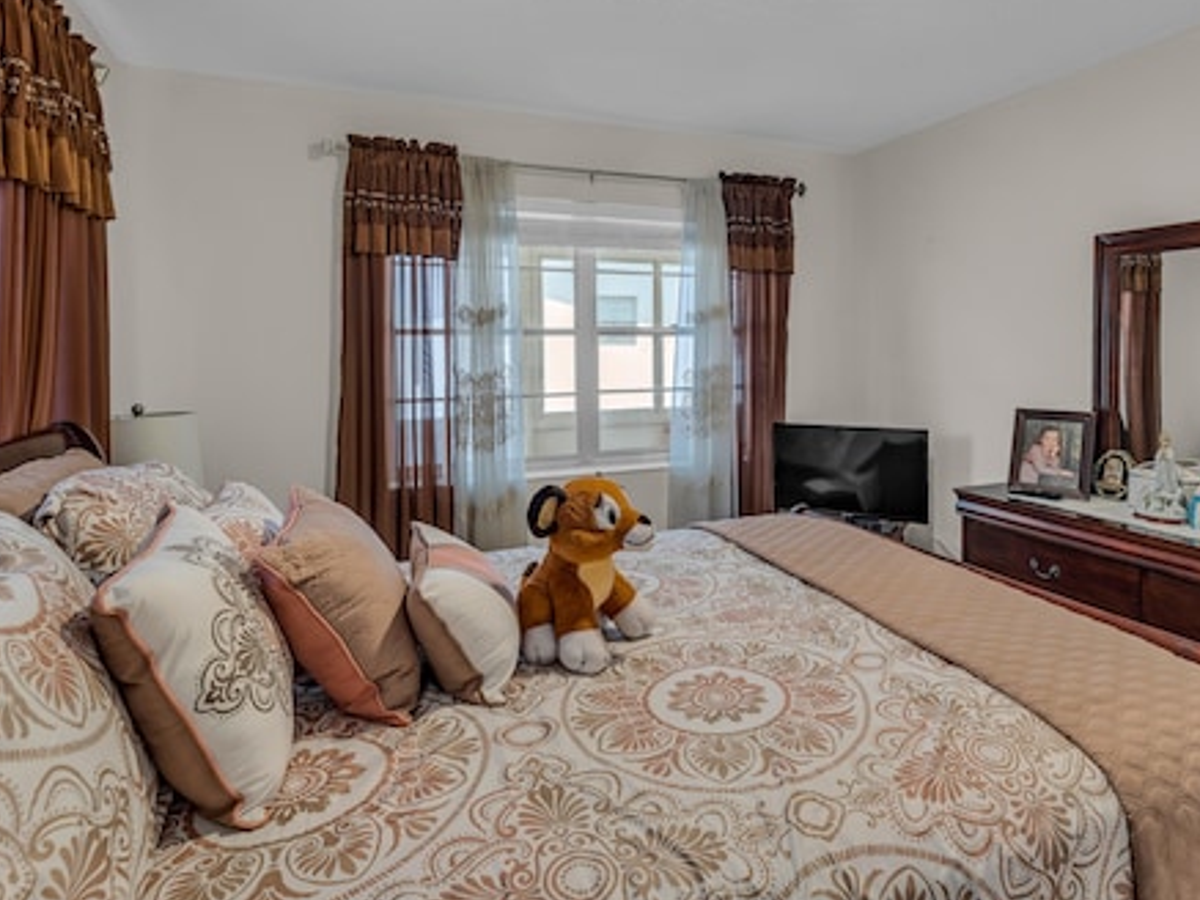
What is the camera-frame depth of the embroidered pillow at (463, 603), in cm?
128.0
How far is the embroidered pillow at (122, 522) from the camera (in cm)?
120.6
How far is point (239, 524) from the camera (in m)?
1.527
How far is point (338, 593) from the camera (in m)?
1.203
